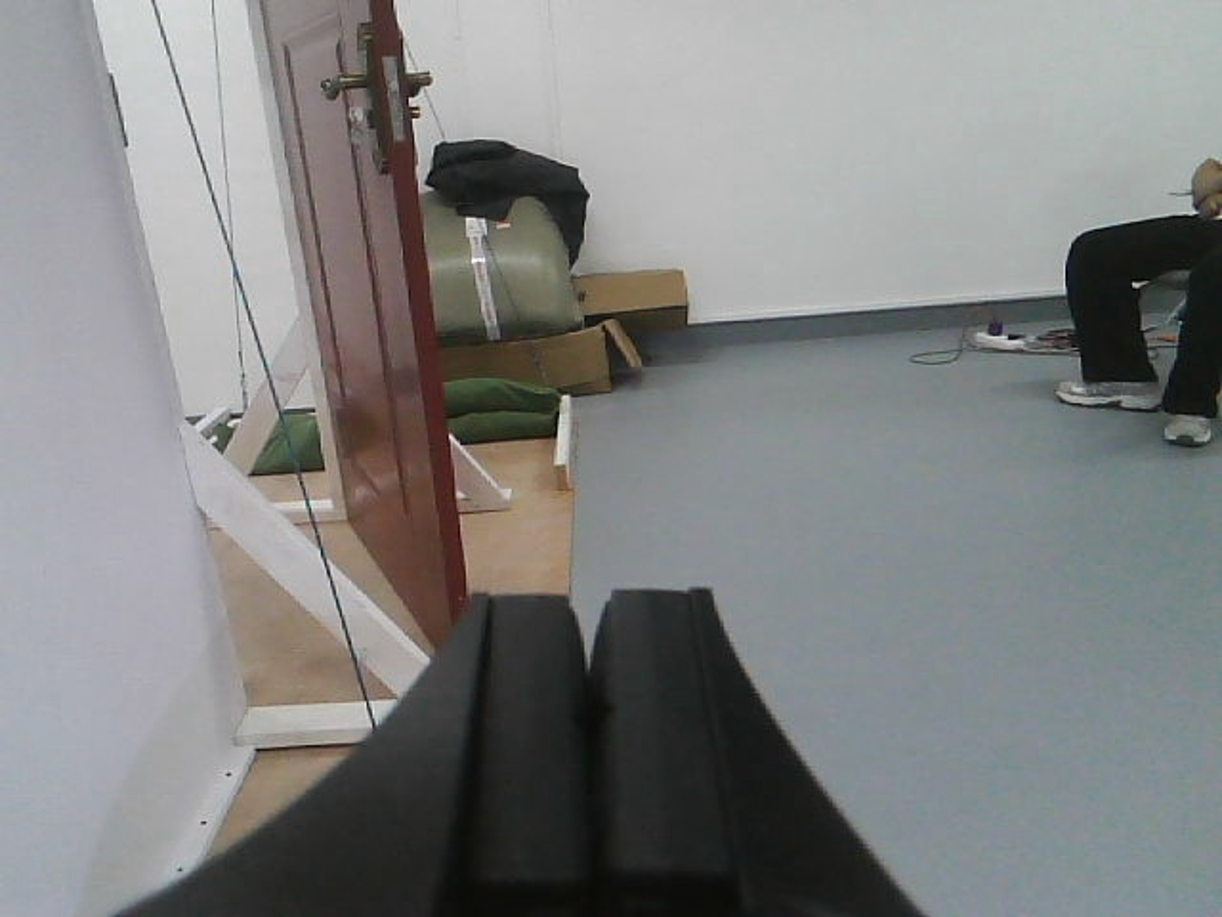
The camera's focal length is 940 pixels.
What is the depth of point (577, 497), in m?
2.593
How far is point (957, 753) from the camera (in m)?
1.491
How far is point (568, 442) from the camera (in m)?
2.783
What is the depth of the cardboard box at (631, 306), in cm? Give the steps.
Real size: about 24.1 cm
Edges: (629, 271), (633, 332)
Apparent size = sqrt((633 - 629)^2 + (332 - 271)^2) = 61 px
Distance = focal length * real size / apparent size = 940 * 24.1 / 61 = 371.4 cm
